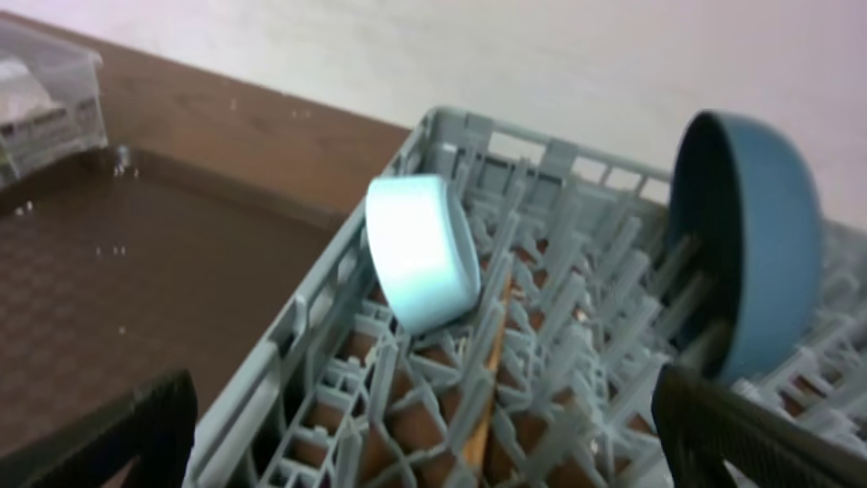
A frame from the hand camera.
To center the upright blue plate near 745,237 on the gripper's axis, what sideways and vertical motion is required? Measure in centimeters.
17.4 centimeters to the right and 2.7 centimeters down.
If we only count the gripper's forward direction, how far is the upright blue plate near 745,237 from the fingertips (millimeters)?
150 millimeters.
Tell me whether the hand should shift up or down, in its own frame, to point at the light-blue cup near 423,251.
Down.
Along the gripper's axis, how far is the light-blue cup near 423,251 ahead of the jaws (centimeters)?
17.2 centimeters.
